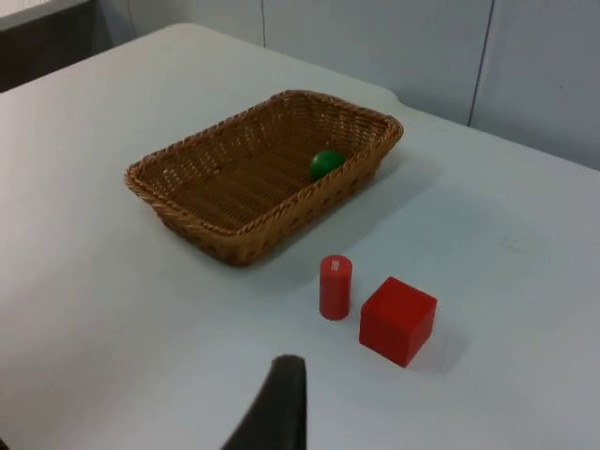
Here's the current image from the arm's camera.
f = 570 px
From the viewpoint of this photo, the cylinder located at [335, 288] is 510 millimeters away.
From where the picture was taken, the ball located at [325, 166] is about 651 millimeters away.
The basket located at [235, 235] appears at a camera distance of 534 millimeters.
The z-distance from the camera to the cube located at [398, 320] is 474 millimeters.
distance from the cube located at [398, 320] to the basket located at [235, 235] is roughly 170 millimeters
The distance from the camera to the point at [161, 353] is 515 millimeters.
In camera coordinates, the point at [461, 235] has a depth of 629 millimeters.
